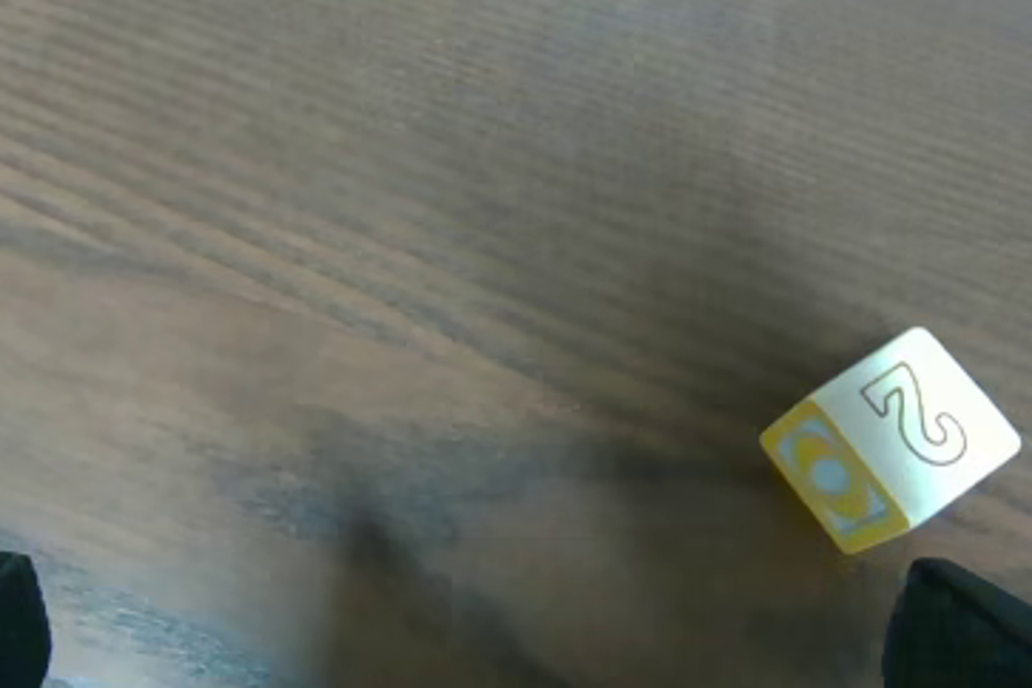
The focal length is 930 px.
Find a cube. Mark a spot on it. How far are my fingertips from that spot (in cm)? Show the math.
Where the fingertips would meet: pixel (448, 606), depth ≈ 9.5 cm
Cube: pixel (896, 436), depth ≈ 17.1 cm
Forward = object depth − fingertip depth = 17.1 − 9.5 = 7.6 cm
Right of the fingertips ≈ 8.3 cm
Down from the fingertips ≈ -0.4 cm
Straight-line distance = √(forward² + right² + down²) = √(7.6² + 8.3² + (-0.4)²) = 11.3 cm
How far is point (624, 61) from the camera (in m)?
0.249
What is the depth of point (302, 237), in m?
0.220
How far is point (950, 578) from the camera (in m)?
0.086
